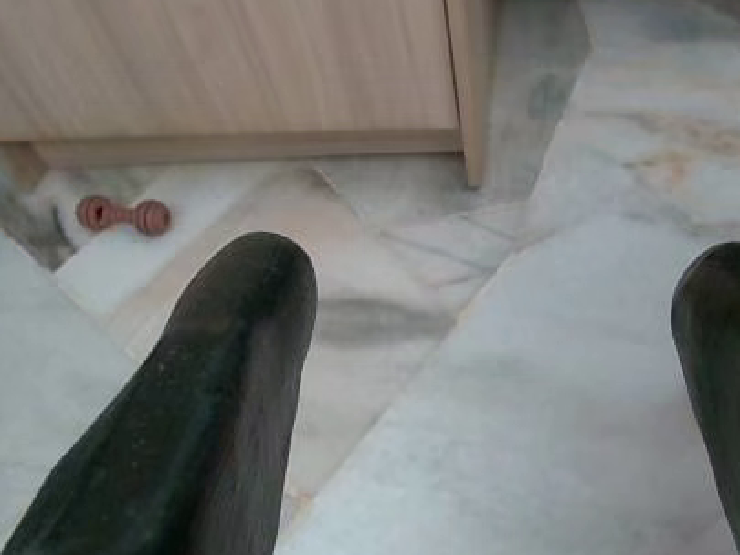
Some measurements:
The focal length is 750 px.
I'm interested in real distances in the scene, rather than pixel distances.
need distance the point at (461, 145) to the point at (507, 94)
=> 16.4 centimeters
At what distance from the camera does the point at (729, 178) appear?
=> 76.7 centimeters
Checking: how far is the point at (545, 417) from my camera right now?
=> 64.3 centimeters
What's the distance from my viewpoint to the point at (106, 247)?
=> 85.1 centimeters
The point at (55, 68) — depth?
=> 77.0 centimeters
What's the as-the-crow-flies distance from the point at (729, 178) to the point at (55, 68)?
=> 71.1 centimeters
